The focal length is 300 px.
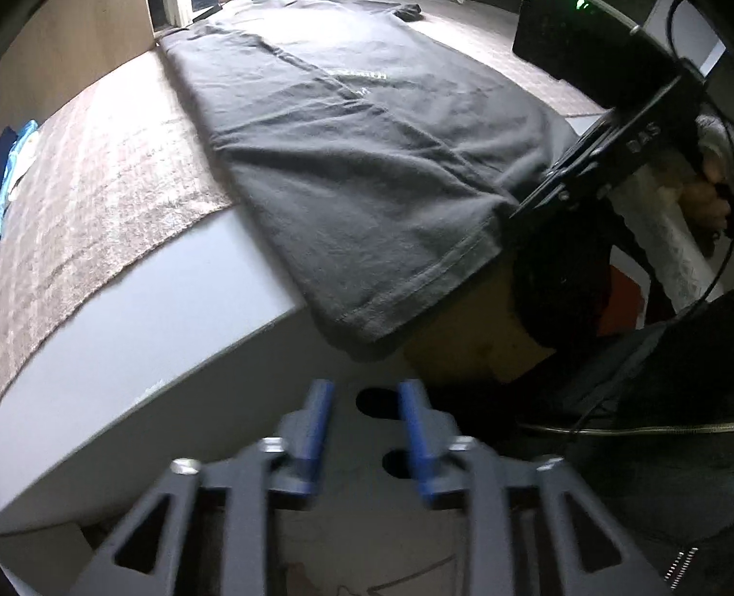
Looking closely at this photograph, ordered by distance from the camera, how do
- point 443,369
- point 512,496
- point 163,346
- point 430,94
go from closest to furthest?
point 512,496
point 163,346
point 430,94
point 443,369

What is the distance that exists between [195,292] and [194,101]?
181 millimetres

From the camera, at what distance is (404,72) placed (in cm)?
22.2

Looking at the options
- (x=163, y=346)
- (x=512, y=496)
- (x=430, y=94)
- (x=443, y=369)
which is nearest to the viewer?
(x=512, y=496)

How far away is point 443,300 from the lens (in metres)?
0.15

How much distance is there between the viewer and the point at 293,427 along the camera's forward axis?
0.08m

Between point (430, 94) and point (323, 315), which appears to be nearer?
point (323, 315)

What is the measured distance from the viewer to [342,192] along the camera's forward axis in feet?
0.53

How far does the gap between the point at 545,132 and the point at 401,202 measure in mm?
197

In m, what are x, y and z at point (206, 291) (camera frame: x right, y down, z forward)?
(-0.085, -0.004, 0.142)

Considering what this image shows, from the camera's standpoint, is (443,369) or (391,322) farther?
(443,369)

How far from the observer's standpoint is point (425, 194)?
16.6 cm

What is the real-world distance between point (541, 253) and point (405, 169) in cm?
58.1

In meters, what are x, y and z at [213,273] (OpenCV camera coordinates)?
(-0.083, -0.014, 0.146)

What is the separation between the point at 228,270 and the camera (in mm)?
147

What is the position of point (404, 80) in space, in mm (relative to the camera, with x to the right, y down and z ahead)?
(33, -197, 215)

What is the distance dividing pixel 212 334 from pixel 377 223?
0.341 feet

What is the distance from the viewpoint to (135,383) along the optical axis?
0.12 meters

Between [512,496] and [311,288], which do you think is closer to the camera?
[512,496]

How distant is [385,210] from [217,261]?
9.7cm

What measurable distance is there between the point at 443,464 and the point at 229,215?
6.54 inches

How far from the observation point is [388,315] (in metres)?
0.14

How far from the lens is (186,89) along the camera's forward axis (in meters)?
0.19
